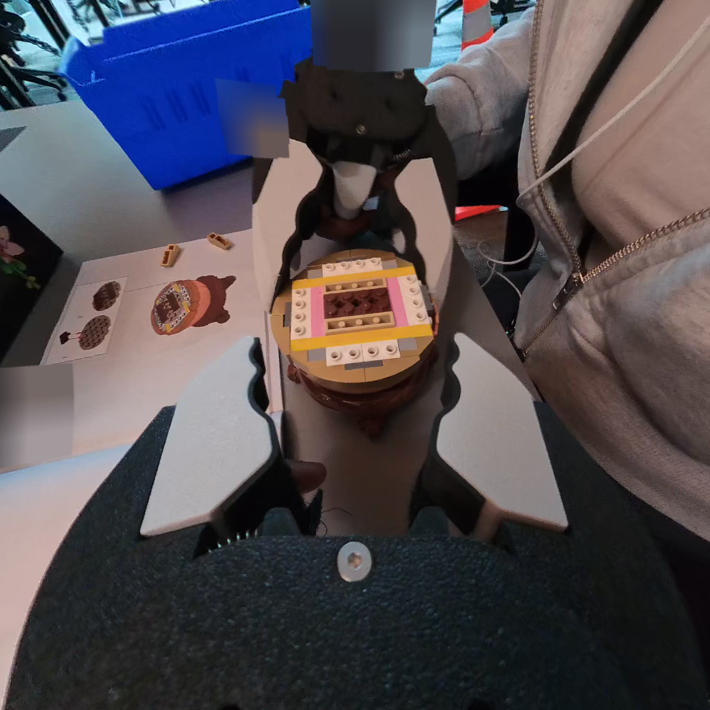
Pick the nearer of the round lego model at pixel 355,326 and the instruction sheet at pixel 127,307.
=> round lego model
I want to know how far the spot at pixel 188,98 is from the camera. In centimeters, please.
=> 28.3
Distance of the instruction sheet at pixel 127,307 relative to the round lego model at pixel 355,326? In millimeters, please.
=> 221
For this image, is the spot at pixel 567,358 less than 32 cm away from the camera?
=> Yes.
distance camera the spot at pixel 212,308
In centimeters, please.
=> 23.8
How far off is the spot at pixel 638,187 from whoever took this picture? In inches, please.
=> 5.5
